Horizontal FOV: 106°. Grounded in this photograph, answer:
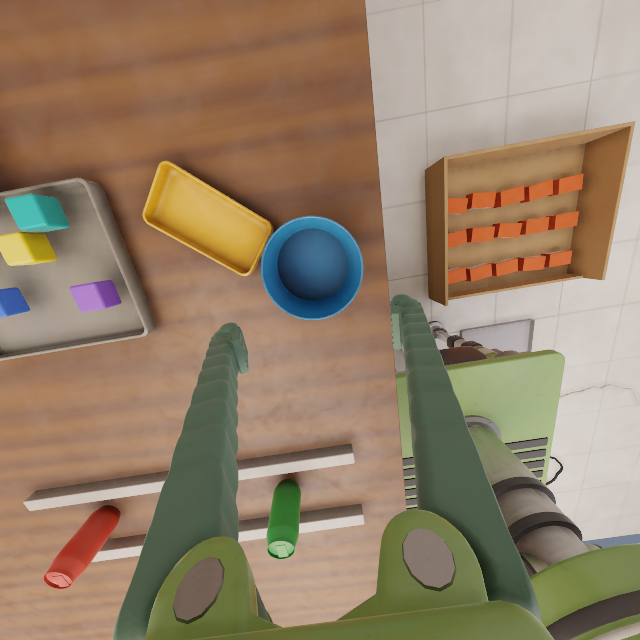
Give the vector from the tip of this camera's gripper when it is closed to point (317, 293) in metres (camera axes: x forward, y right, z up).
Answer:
(0.067, 0.000, 0.041)

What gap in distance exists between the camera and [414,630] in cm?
3.3

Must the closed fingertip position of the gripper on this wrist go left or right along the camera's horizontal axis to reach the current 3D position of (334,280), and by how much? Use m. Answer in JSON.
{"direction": "right", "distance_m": 0.021}

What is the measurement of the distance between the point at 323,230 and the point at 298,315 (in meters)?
0.108

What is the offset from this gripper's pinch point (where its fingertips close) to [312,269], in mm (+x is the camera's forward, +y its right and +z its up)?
(58, -6, 70)

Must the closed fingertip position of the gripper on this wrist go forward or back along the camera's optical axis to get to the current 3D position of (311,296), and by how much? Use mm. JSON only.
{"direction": "forward", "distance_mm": 68}

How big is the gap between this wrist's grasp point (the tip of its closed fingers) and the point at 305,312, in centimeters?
3.4

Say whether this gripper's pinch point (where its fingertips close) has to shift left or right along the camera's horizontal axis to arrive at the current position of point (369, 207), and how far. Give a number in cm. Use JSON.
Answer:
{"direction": "right", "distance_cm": 6.1}

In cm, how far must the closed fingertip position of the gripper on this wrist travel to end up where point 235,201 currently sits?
16.5

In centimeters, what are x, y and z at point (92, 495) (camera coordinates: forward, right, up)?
(38.1, -36.5, -28.2)

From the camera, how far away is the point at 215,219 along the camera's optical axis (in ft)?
0.911

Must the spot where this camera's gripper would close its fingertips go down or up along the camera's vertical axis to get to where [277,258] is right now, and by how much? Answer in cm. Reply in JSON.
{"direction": "up", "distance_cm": 8.2}

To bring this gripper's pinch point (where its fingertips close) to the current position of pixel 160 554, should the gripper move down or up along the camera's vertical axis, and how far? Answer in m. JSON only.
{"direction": "down", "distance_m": 0.048}

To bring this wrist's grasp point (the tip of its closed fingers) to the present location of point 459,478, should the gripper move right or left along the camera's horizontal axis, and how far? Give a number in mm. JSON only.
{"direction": "right", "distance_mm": 39}

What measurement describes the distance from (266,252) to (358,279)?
3.74 inches

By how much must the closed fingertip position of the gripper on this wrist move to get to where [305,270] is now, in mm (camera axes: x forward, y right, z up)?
(58, -15, 69)

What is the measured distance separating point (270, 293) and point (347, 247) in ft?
0.331

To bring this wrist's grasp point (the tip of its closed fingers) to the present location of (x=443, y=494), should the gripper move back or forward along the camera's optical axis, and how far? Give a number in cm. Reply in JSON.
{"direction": "back", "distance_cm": 17.5}

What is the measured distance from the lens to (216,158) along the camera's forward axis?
0.860 feet

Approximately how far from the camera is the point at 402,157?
921 millimetres
